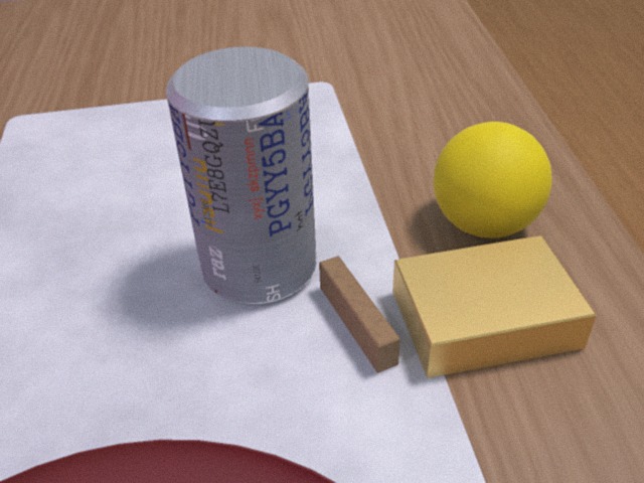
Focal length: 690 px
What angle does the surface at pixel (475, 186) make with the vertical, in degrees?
about 27°

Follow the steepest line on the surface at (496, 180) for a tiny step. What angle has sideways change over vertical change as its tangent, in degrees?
about 37°

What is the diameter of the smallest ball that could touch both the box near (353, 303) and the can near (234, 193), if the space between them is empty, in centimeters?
about 0.6 centimetres

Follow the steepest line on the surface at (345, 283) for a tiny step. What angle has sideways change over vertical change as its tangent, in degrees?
about 90°

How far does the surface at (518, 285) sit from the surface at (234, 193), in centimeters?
about 14.8 centimetres

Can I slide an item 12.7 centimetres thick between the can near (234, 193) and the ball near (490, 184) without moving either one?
no

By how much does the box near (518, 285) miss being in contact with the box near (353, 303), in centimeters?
about 1.1 centimetres

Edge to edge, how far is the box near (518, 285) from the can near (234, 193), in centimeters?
about 4.5 centimetres

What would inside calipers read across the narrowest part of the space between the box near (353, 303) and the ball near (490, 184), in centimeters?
about 6.9 centimetres

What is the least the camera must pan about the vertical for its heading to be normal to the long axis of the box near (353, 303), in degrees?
about 65°

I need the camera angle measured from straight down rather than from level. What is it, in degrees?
about 49°

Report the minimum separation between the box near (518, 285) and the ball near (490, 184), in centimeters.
about 1.1 centimetres

